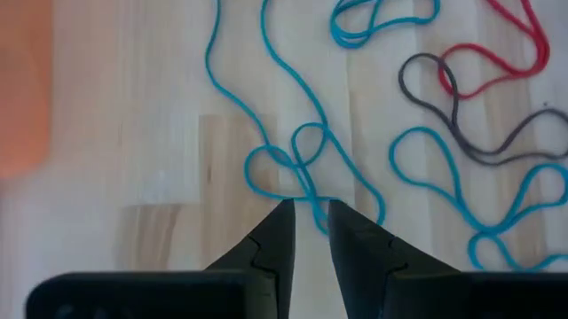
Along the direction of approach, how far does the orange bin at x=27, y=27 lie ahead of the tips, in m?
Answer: About 0.059 metres, forward only.
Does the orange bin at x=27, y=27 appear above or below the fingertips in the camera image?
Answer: In the camera image, the orange bin at x=27, y=27 is above the fingertips.
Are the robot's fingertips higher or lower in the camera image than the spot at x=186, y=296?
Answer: In the camera image, the robot's fingertips appear higher than the spot at x=186, y=296.
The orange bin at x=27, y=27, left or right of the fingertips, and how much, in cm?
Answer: For the orange bin at x=27, y=27: 13.9 centimetres to the left.
